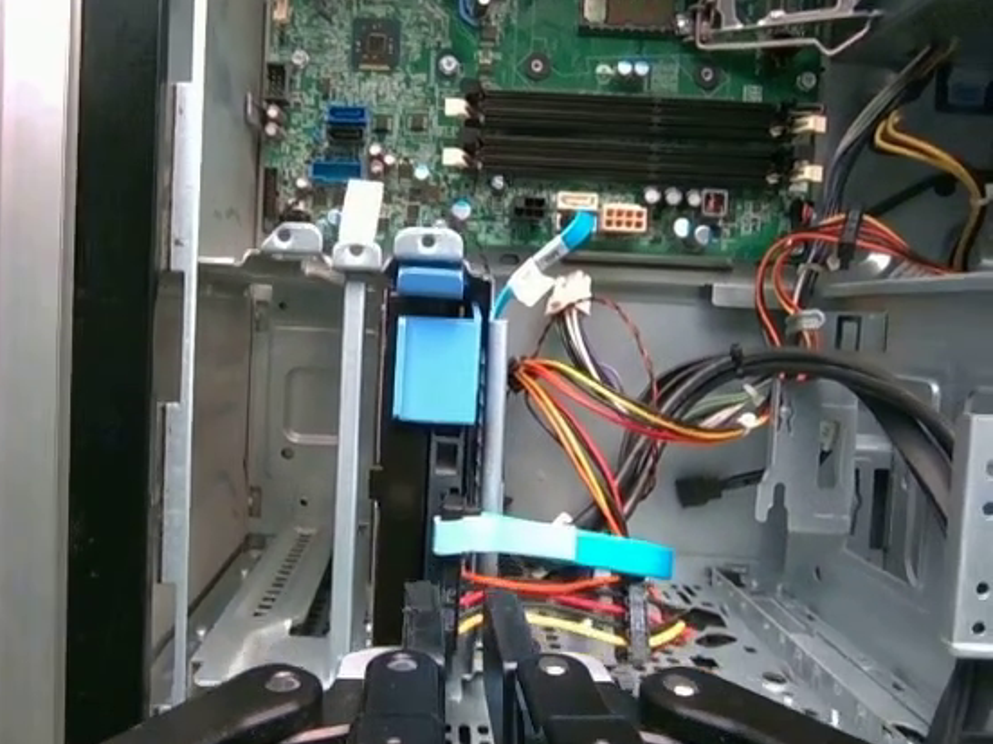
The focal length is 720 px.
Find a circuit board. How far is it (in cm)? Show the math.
Location: (386, 36)
Edge pixels: (268, 64), (818, 85)
Span in pixels = √((818 − 268)² + (85 − 64)²) = 550 px
True span ≈ 24.4 cm
Depth = focal length × true span / span in pixels = 720 × 24.4 / 550 = 31.9 cm
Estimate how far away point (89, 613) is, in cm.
16.9
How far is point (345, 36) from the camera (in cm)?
31.9
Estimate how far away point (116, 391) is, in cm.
16.7
